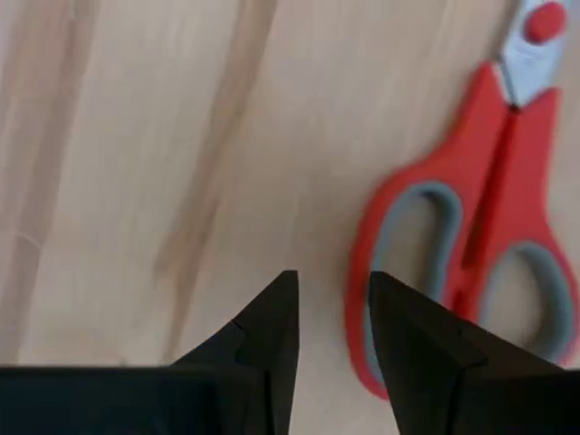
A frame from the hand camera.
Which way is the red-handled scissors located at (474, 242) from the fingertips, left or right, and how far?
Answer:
right by 0.044 metres
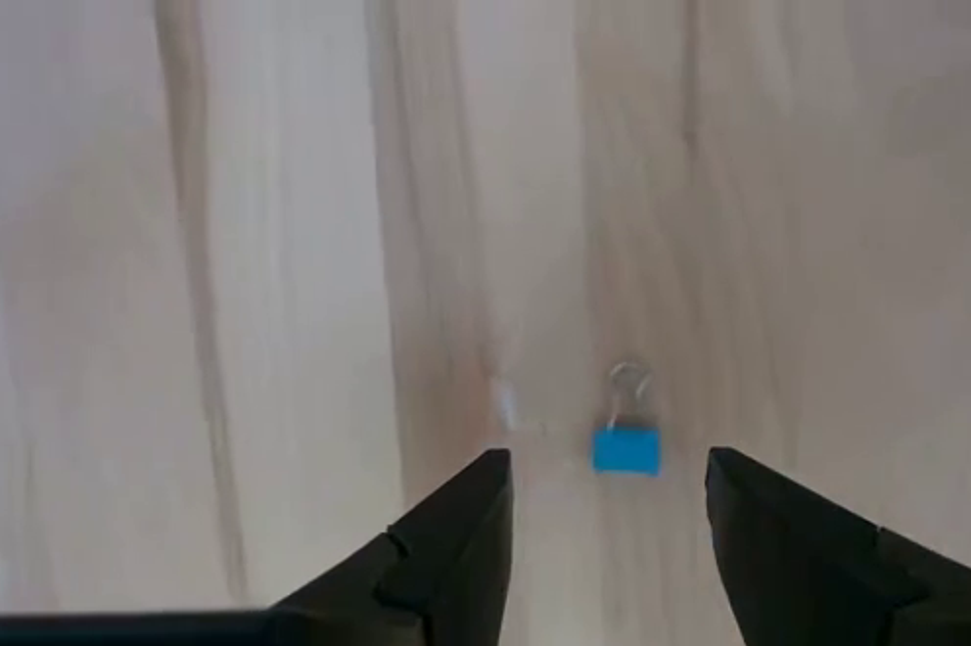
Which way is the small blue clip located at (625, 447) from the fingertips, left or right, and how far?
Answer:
right by 0.008 metres
